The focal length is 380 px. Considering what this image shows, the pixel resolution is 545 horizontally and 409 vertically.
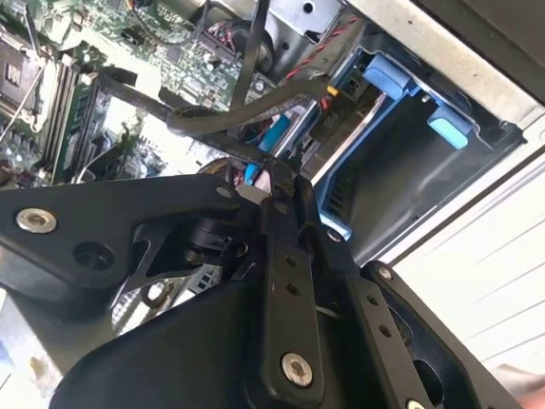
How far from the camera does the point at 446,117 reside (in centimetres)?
14.3

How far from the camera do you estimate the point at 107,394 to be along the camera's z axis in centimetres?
5.4

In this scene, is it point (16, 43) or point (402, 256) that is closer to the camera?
point (402, 256)

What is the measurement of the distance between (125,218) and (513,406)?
3.74 inches

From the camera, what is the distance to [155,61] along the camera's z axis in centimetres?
30.8

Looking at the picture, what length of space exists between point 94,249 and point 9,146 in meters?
0.419

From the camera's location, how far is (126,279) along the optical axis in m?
0.071

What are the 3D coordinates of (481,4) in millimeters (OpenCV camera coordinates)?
(62, -60, 111)

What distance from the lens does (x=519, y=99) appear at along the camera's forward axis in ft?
0.405

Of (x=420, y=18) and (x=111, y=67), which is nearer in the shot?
(x=420, y=18)

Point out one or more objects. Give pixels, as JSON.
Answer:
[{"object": "black disk wire", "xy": [206, 119]}]

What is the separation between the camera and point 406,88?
0.147 metres

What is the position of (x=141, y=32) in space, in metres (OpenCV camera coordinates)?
(-0.105, -0.137, 0.298)

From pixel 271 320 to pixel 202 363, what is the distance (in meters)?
0.015

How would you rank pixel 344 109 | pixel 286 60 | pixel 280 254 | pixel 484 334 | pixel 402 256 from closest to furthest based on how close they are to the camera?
pixel 280 254 → pixel 344 109 → pixel 402 256 → pixel 286 60 → pixel 484 334

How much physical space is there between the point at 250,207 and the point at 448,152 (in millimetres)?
123

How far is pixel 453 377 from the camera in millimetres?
88

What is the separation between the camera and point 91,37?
31.1cm
